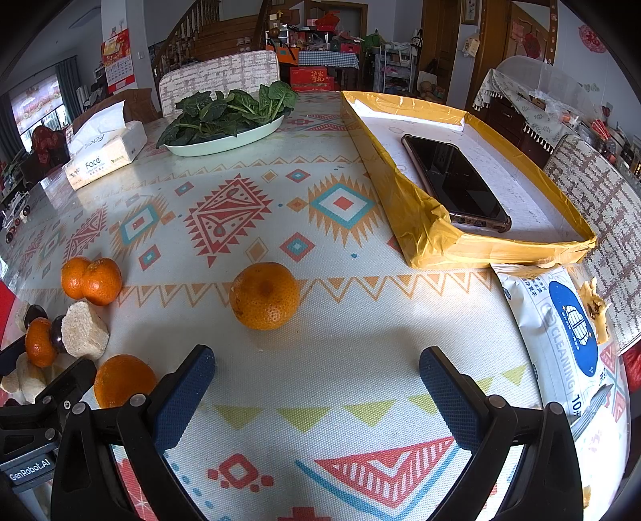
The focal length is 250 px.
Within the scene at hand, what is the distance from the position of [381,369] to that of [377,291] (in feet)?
0.15

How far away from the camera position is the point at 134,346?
0.11m

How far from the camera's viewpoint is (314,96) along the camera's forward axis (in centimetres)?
40.7

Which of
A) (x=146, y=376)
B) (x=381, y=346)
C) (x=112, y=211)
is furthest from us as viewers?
(x=112, y=211)

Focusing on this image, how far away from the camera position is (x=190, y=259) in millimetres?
150

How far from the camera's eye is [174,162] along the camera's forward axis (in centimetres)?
24.3

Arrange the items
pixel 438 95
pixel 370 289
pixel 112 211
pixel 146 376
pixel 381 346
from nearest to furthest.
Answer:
pixel 146 376 → pixel 381 346 → pixel 370 289 → pixel 112 211 → pixel 438 95

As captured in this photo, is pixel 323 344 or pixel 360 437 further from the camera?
pixel 323 344

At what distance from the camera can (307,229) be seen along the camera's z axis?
0.542 feet

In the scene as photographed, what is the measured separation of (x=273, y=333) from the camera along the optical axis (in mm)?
121

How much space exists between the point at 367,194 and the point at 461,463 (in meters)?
0.20

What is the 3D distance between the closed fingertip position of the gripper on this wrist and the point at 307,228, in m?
0.08

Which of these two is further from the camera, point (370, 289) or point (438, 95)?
point (438, 95)

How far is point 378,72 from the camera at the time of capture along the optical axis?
254.0 cm

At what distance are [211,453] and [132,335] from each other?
0.09 meters

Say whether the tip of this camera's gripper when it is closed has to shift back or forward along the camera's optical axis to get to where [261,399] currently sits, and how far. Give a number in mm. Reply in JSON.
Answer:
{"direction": "back", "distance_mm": 28}

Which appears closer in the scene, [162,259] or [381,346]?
[381,346]

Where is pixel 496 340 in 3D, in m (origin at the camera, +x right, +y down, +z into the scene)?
(0.107, 0.038, 0.114)

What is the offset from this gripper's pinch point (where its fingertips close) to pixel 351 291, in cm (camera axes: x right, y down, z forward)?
(1.9, -2.8, 0.7)

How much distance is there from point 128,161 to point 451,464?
1.535 feet

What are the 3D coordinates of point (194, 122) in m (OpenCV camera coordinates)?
(-0.150, -0.191, 0.232)

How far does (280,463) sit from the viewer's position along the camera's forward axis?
8.3cm

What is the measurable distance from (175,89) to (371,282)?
2.849ft

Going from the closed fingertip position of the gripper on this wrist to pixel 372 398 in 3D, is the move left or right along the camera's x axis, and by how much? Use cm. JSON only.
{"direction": "right", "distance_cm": 2.5}

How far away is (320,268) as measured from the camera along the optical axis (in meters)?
0.15

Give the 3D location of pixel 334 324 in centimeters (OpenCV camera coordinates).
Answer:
(0.9, 2.4, 12.5)

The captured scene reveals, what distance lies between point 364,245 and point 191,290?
11.3 cm
